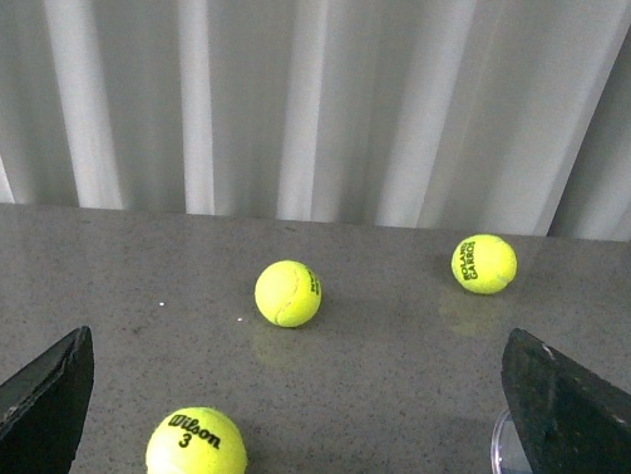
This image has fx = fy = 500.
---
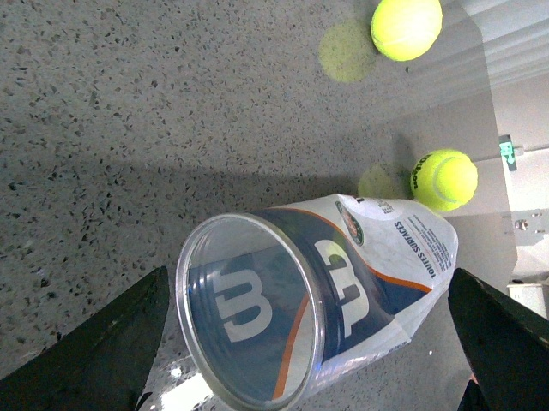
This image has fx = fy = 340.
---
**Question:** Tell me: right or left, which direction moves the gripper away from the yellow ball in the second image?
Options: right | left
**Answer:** left

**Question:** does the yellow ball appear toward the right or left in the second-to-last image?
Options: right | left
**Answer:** left

